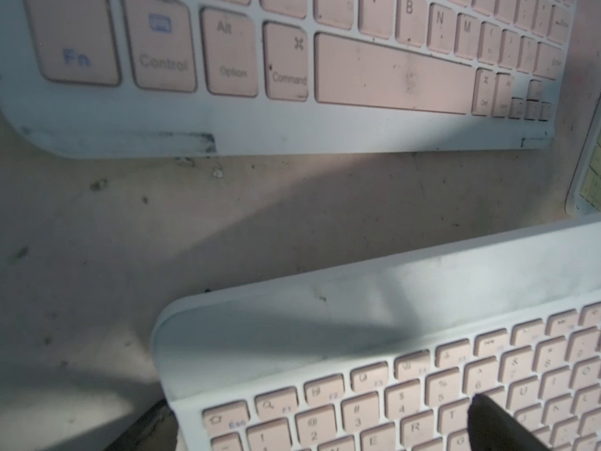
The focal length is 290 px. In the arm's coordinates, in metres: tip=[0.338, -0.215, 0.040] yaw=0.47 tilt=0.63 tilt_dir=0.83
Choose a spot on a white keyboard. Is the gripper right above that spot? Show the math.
White keyboard: at (166, 51)
Going straight down, the gripper lands at: (315, 388)
Gap right in the image: about -0.031 m
Gap up in the image: about 0.094 m
Image right, in the arm's axes = (cos(yaw), sin(yaw)) = (cos(0.47), sin(0.47)) = (0.892, 0.453)
Image up, in the arm's axes = (-sin(yaw), cos(yaw)) = (-0.453, 0.892)
Move = gap right * image right + gap up * image up = -0.031 * (0.892, 0.453) + 0.094 * (-0.453, 0.892) = (-0.070, 0.070) m
Goal = tip + move = (0.338, -0.215) + (-0.070, 0.070) = (0.268, -0.145) m
Length of the move = sqrt((-0.070)^2 + 0.070^2) = 0.099 m
Lined up (within 0.02 m)? 0.099 >= 0.02, so no
